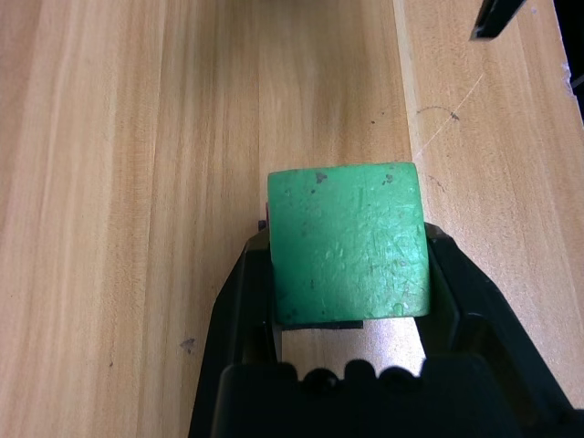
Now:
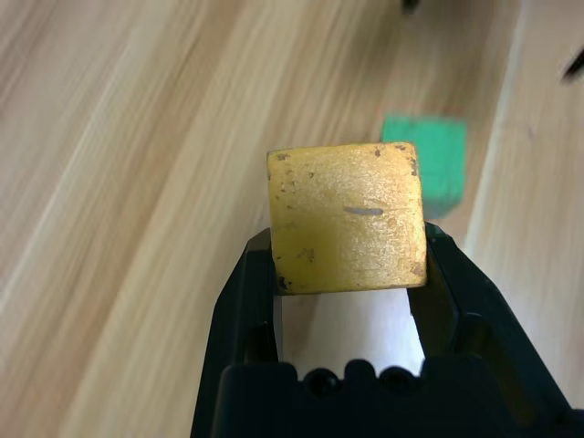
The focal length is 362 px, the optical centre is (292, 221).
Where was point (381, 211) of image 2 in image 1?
moved
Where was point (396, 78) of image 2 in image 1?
[268, 86]
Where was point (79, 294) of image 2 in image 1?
out of view
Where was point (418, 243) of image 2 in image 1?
moved
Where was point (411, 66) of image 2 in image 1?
[283, 65]
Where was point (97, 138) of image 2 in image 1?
out of view
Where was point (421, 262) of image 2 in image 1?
moved
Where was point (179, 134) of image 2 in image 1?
out of view
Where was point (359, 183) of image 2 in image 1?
moved
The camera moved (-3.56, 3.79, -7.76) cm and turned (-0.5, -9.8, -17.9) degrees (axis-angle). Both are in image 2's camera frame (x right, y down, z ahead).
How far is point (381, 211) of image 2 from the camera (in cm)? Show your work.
Match in image 1: it moved, so can't triangulate
Depth by eye ≈ 10.2 cm
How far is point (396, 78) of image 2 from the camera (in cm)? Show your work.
Match in image 1: (268, 86)
Lens distortion: small
With the camera's turn undone = (268, 86) rotated by (0.5, 9.8, 17.9) degrees = (373, 89)
Disparity in x = 373 - 396 = -23 px
Pixels from centre = 373 - 292 = 81 px
Depth = (focal length * move right - pixels from centre * move ahead) / disparity = (362 * (-3.56) - 81 * (-7.76)) / (-23) = (-1288.72 - (-628.56)) / (-23) = -660.16 / (-23) = 28.7 cm
